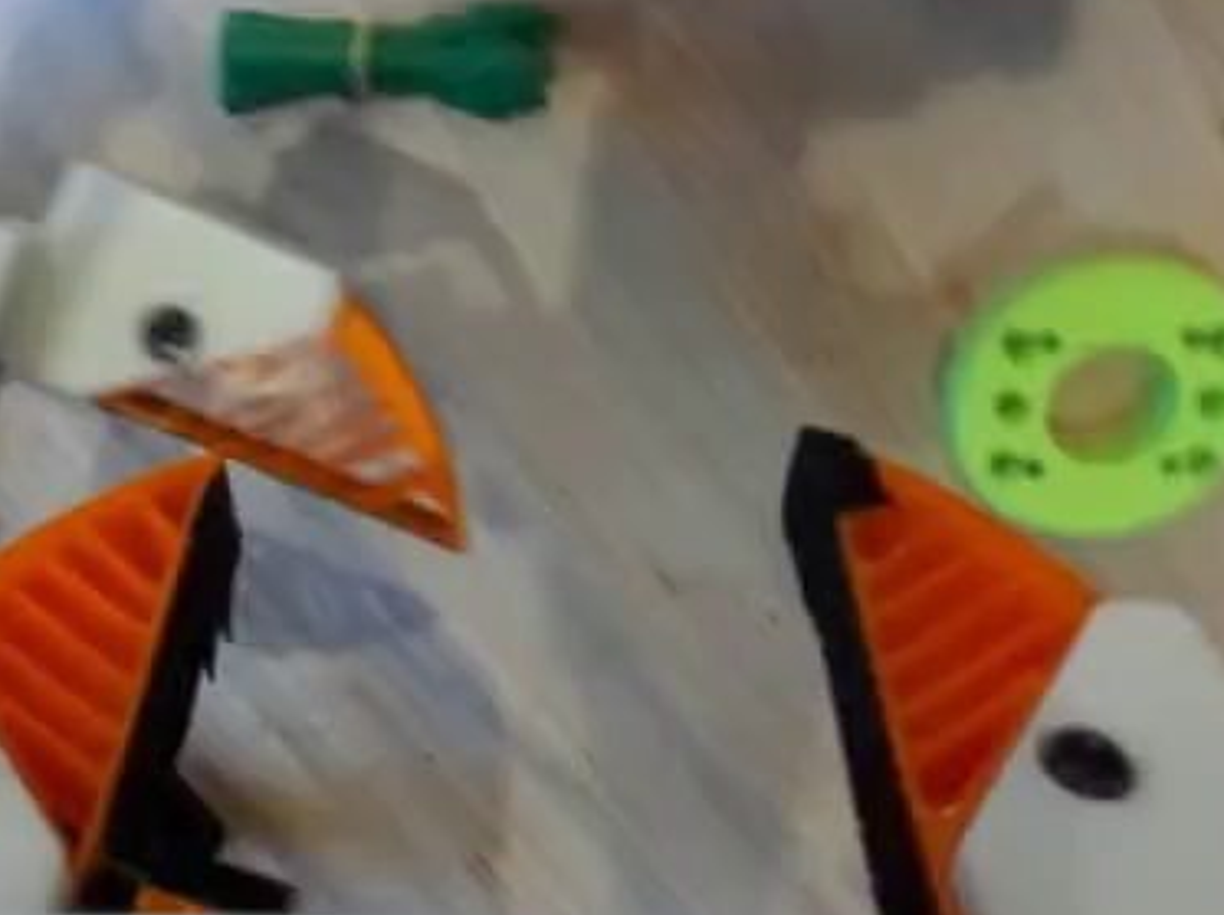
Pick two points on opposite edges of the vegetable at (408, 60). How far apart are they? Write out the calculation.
Real span ≈ 9.7 cm
Edges: (218, 60), (552, 60)
Span in the image = 552 - 218 = 334 px
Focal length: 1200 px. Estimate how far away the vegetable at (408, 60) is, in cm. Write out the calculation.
Depth = focal length · real span / span in the image = 1200 · 9.7 / 334 = 34.9 cm
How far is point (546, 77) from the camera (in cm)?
34.6
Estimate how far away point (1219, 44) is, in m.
0.346
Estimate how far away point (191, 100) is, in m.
0.377
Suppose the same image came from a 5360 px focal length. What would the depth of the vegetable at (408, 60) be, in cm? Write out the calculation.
Depth = focal length · real span / span in the image = 5360 · 9.7 / 334 = 155.7 cm
